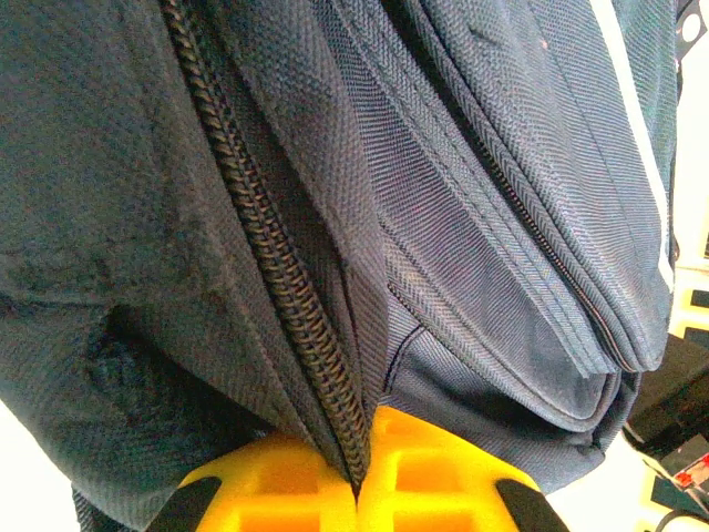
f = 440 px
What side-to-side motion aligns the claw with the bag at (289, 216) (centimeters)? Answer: Left: 1.1 centimeters
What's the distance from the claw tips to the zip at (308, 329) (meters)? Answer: Approx. 0.039 meters
